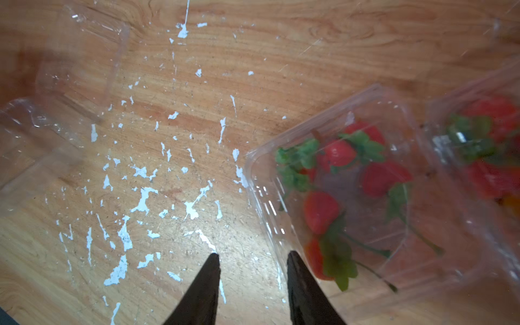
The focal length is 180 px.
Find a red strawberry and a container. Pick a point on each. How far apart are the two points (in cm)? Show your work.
Red strawberry: pixel (382, 175), depth ≈ 12.7 cm
Container: pixel (356, 172), depth ≈ 13.1 cm
Offset in the image plane ≈ 1.6 cm
Depth offset = 13.1 − 12.7 = 0.4 cm
Total distance = √(offset in the image plane² + depth offset²) = √(1.6² + 0.4²) = 1.6 cm
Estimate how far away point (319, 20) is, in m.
0.145
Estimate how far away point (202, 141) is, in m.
0.165
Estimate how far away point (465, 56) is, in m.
0.120
